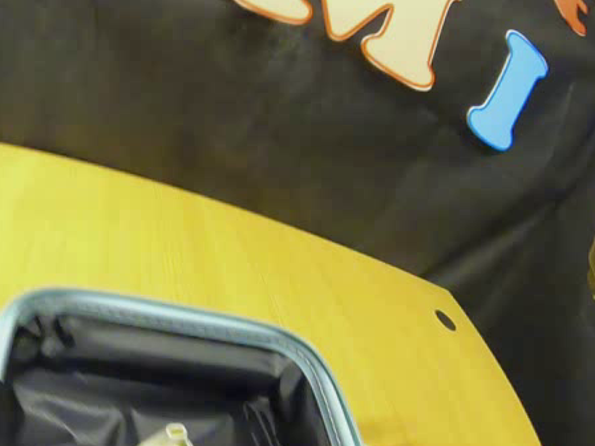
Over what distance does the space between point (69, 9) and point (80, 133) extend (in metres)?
0.215

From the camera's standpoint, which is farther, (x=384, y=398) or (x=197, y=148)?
(x=197, y=148)

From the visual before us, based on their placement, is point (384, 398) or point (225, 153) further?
point (225, 153)

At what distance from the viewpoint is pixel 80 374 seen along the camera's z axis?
0.774 ft

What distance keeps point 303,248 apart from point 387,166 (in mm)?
226

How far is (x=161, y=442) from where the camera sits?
0.198 m

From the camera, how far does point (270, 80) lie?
590 mm

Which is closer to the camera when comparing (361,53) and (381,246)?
(361,53)

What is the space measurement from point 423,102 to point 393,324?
0.399 metres

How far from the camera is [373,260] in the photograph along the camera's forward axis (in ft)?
2.806

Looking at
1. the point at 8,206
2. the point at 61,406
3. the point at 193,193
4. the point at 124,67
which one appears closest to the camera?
the point at 61,406

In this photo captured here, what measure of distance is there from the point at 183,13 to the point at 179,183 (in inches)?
11.97

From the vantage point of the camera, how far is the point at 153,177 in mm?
636

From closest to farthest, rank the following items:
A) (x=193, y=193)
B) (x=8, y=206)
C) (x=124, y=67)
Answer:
(x=8, y=206) < (x=124, y=67) < (x=193, y=193)

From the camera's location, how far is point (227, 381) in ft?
0.937

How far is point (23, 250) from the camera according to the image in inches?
13.36

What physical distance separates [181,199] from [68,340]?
421 millimetres

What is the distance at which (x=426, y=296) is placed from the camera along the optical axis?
862 mm

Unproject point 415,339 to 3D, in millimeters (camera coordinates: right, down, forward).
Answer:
(197, 188, 638)

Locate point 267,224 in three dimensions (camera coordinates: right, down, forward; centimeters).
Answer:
(-4.9, 0.4, 70.7)

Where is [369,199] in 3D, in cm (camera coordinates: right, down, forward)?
(13.5, -5.1, 77.7)

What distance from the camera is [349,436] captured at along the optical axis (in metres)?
0.248

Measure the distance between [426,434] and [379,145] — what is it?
489mm
